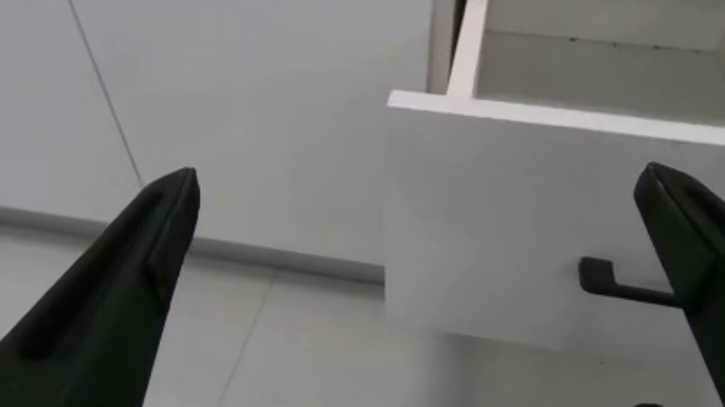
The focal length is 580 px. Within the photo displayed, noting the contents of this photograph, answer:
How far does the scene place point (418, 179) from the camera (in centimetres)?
35.7

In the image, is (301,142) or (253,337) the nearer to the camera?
(301,142)

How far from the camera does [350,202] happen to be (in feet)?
2.374

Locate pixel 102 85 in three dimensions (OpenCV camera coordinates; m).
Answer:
(-0.308, -0.139, 0.695)

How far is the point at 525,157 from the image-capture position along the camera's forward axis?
13.00 inches

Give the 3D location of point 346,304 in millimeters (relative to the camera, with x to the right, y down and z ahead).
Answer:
(-23, 154, 863)

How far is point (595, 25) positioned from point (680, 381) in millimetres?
495

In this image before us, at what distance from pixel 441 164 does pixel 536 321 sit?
0.159 metres

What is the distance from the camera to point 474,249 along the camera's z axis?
0.387 meters

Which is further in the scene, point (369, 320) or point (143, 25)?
point (369, 320)

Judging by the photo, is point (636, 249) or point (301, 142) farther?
point (301, 142)

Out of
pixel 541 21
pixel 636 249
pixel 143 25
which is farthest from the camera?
pixel 541 21

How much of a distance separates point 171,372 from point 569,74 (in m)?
0.651

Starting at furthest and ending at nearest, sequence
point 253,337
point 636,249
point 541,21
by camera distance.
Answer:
point 253,337, point 541,21, point 636,249

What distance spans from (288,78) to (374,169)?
0.144m

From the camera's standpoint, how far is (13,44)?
2.246 feet

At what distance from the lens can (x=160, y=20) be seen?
2.026ft

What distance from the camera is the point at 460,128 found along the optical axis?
32.7 cm

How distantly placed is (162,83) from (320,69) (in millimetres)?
195

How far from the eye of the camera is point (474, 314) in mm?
431

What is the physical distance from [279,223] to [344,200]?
4.31 inches

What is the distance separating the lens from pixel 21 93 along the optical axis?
73.3 cm

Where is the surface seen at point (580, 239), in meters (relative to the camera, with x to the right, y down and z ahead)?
(0.139, 0.024, 0.361)
